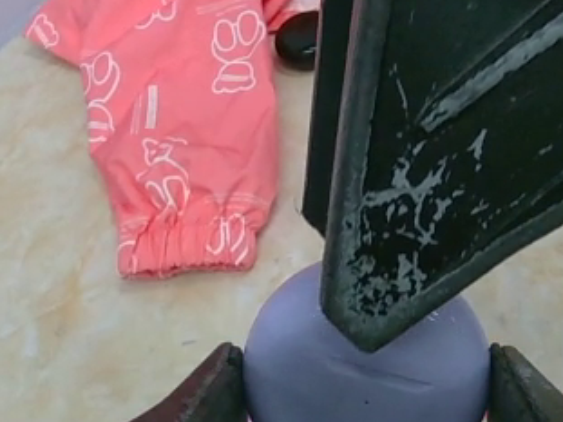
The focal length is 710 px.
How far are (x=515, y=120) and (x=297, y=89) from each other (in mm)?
405

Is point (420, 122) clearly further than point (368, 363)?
No

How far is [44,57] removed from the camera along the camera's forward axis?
606mm

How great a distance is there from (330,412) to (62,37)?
20.45 inches

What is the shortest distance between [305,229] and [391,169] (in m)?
0.318

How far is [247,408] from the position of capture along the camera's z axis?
0.445ft

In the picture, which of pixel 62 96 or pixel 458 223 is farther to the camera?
pixel 62 96

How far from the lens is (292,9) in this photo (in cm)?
54.0

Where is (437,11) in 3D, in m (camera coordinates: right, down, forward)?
(0.020, -0.025, 0.091)

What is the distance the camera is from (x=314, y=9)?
0.513 m

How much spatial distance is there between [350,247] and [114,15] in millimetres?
468

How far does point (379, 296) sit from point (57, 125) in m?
0.478

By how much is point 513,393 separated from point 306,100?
1.260ft

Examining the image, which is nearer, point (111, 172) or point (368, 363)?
point (368, 363)

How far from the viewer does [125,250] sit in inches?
16.36

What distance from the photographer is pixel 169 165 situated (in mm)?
428

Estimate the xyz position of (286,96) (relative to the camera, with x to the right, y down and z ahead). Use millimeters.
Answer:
(5, -77, 492)

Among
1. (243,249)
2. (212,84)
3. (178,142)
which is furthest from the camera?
(212,84)

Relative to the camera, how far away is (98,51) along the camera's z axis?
51.5 centimetres

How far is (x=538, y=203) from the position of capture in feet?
0.325

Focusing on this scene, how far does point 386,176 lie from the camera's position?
0.098 metres

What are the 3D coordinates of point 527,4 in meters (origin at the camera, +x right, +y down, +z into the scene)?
(0.032, -0.027, 0.091)

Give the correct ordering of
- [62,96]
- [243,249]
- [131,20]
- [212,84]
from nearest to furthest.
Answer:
[243,249]
[212,84]
[131,20]
[62,96]
